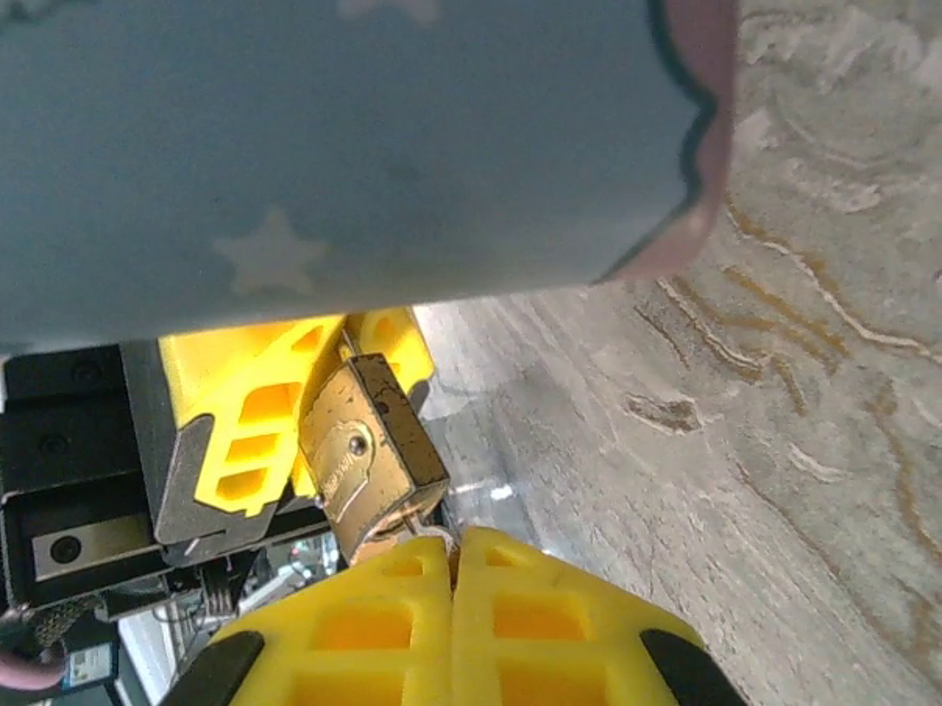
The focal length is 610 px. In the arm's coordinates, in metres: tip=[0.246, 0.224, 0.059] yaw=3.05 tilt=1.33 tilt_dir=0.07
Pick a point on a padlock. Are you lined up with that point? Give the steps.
Padlock: pixel (368, 460)
Going straight down, the gripper lands at: (720, 497)
Offset right in the picture ≈ -0.018 m
Offset up in the picture ≈ 0.008 m
Picture right, in the arm's axes = (cos(yaw), sin(yaw)) = (cos(3.05), sin(3.05)) = (-0.996, 0.091)
Picture up, in the arm's axes = (-sin(yaw), cos(yaw)) = (-0.091, -0.996)
Move = offset right × picture right + offset up × picture up = -0.018 × (-0.996, 0.091) + 0.008 × (-0.091, -0.996) = (0.017, -0.010) m
Target = tip + move = (0.246, 0.224) + (0.017, -0.010) = (0.263, 0.214) m
Length of the move = √(0.017² + (-0.010)²) = 0.01972 m
Lined up (within 0.02 m)? 0.01972 < 0.02, so yes
